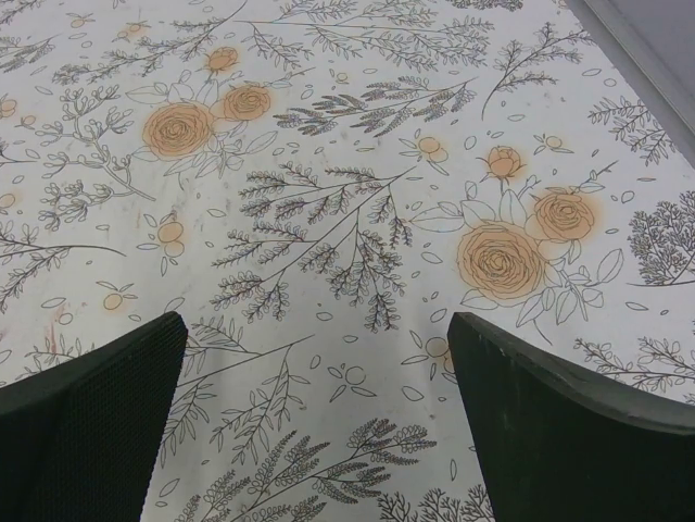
The spot at column 238, row 262 and the spot at column 522, row 373: which of them is farther from the lens?
Looks like the spot at column 238, row 262.
Which one is closer to the lens, the spot at column 644, row 375 or the spot at column 609, row 430, in this image?
The spot at column 609, row 430.
Estimate the camera's range to the spot at column 96, row 240.
Depth: 22.4 cm.
Depth order question: does the spot at column 179, row 30 come after the spot at column 103, row 419 going away from the camera? Reply YES or NO.
YES
